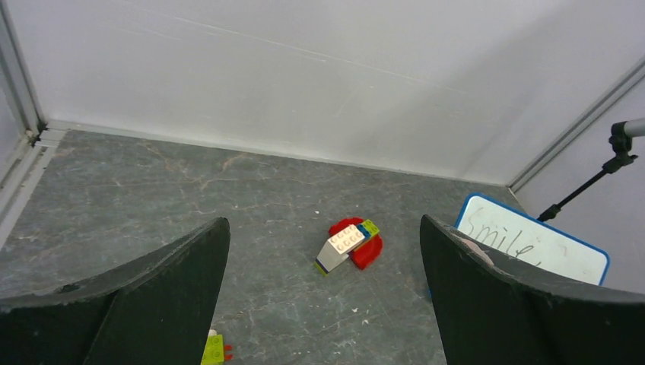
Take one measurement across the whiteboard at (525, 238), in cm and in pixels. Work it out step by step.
True size ≈ 29.7 cm
Edges: (461, 209), (604, 275)
Size in the image = √((604 − 461)² + (275 − 209)²) = 157 px
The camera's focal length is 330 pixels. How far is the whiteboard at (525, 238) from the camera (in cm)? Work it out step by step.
Depth = focal length × true size / size in the image = 330 × 29.7 / 157 = 62.4 cm
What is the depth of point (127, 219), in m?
0.52
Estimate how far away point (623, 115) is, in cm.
76.8
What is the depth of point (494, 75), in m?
0.71
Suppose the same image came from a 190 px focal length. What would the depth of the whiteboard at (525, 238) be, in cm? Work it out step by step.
Depth = focal length × true size / size in the image = 190 × 29.7 / 157 = 35.9 cm
